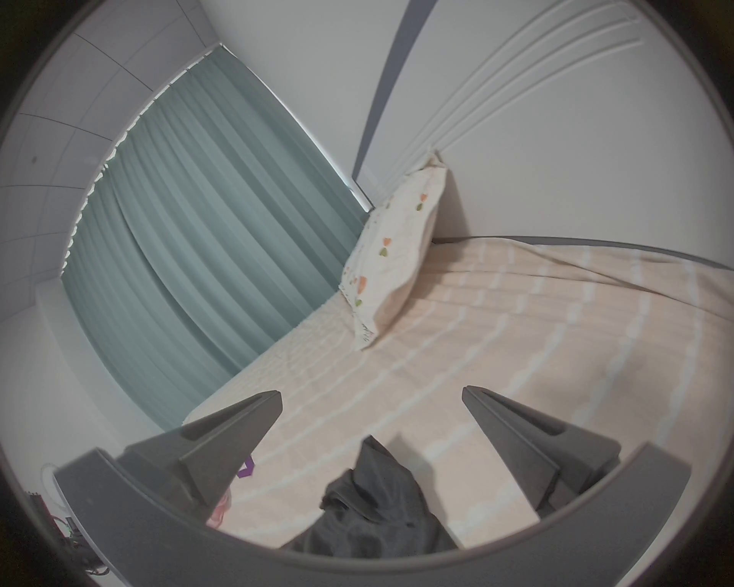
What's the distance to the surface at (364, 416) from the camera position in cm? 26.1
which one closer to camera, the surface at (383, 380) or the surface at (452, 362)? surface at (452, 362)
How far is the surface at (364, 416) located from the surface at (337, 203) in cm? 132.6
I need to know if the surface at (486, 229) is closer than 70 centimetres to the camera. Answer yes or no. Yes
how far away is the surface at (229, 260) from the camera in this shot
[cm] 122.0
